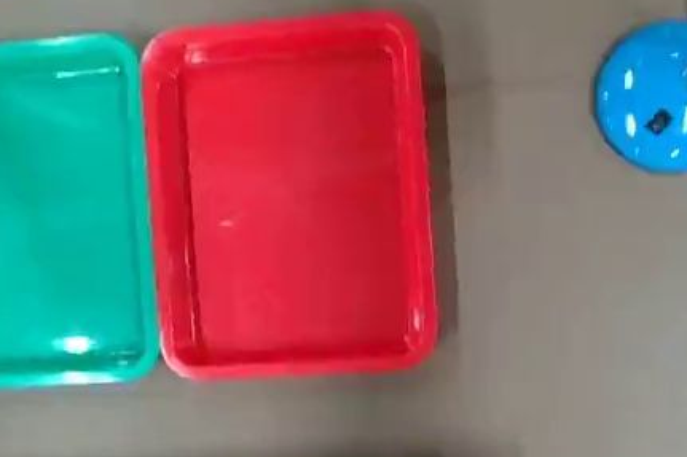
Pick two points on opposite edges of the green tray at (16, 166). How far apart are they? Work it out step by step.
Actual size ≈ 32.9 cm
Opposite edges: (5, 44), (30, 384)
Size in pixels = √((30 - 5)² + (384 - 44)²) = 341 px
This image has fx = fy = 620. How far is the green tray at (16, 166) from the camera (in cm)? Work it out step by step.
Distance = focal length · actual size / size in pixels = 620 · 32.9 / 341 = 59.8 cm
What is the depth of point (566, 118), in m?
0.588
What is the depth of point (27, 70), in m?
0.607
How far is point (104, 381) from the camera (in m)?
0.596
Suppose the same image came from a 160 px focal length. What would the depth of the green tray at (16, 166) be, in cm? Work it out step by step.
Distance = focal length · actual size / size in pixels = 160 · 32.9 / 341 = 15.4 cm
